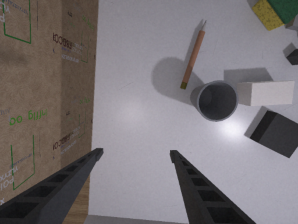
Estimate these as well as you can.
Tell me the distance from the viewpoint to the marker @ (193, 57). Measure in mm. 289 millimetres.
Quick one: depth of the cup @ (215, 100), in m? 0.299 metres.
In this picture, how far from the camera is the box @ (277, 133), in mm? 305 millimetres.
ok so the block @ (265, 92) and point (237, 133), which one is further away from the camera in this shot Point (237, 133).
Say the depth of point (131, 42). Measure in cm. 29.5 centimetres.
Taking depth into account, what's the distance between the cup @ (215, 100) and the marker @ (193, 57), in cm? 9.6 centimetres.
